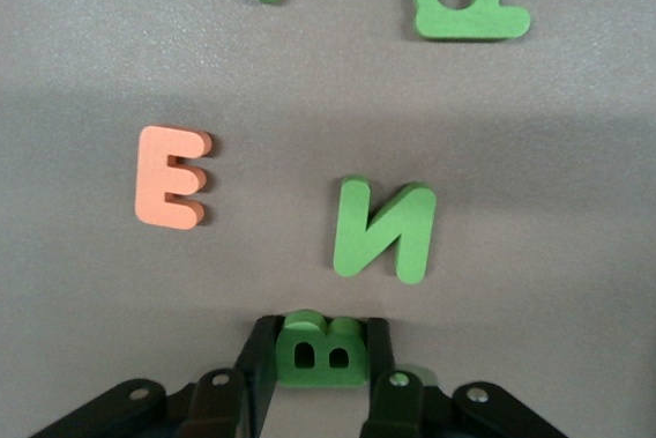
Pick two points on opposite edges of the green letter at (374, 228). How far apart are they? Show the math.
Actual size ≈ 2.9 cm
Edge pixels: (338, 225), (430, 235)
Size in the image = √((430 - 338)² + (235 - 225)²) = 93 px
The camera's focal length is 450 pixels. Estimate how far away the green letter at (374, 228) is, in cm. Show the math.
Depth = focal length × actual size / size in the image = 450 × 2.9 / 93 = 14.0 cm
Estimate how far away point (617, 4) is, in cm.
13.2
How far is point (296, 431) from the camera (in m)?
0.167
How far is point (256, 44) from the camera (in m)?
0.138
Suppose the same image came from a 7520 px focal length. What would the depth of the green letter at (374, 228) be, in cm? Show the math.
Depth = focal length × actual size / size in the image = 7520 × 2.9 / 93 = 234.5 cm
